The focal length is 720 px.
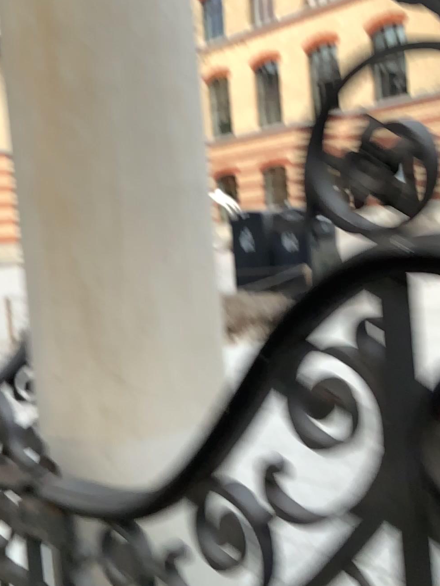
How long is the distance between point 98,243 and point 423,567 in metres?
0.82

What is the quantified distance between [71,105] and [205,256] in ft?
1.18

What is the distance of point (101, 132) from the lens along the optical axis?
4.08ft

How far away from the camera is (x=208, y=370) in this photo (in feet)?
4.42

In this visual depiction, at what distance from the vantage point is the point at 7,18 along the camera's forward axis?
1.28 m

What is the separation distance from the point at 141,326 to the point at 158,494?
0.46 m

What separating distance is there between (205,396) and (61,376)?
0.27 meters

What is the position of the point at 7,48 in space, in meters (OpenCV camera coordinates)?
(-0.39, -0.45, 1.29)

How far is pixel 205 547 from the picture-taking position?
838 millimetres

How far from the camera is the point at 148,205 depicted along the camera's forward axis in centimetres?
127

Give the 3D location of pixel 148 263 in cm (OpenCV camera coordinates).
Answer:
(-13, -5, 128)

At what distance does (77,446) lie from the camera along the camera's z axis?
52.3 inches

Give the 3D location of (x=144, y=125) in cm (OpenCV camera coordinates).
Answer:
(-13, -30, 126)

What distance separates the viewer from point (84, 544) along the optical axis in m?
0.99

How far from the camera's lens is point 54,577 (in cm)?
104

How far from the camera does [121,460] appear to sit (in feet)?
4.30
